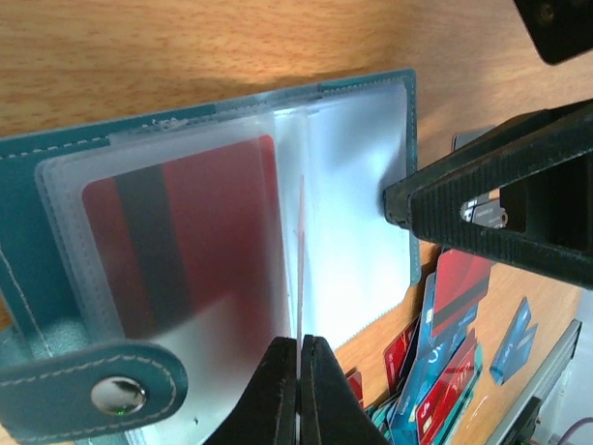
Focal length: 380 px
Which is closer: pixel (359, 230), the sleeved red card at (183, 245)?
sleeved red card at (183, 245)

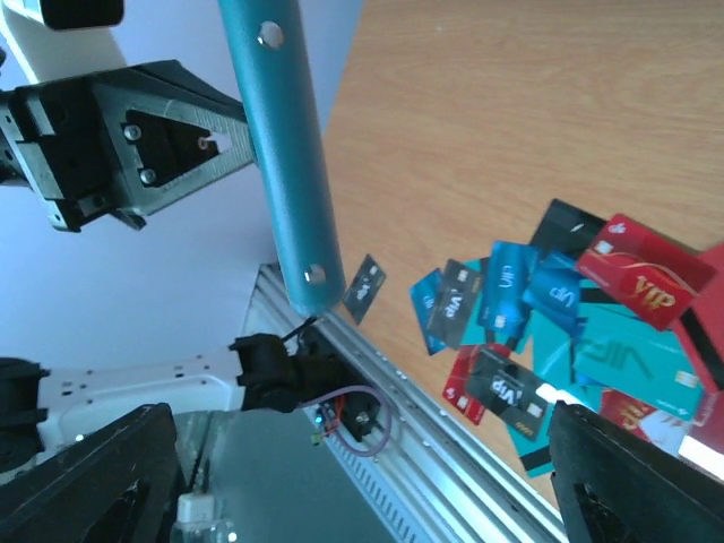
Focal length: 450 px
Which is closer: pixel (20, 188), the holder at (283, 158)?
holder at (283, 158)

